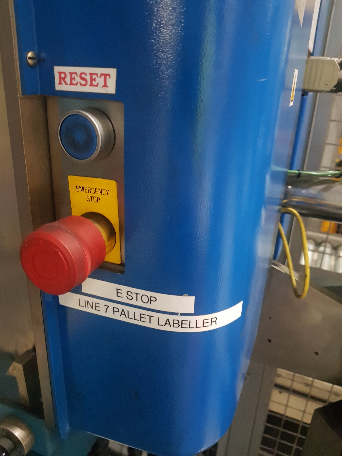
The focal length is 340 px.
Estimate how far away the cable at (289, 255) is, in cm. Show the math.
Edge pixels: (282, 207), (304, 297)
Real size ~ 8.9 cm
Size in pixels = sqrt((304 - 282)**2 + (297 - 207)**2) = 93 px
Depth = focal length * real size / size in pixels = 340 * 8.9 / 93 = 32.5 cm
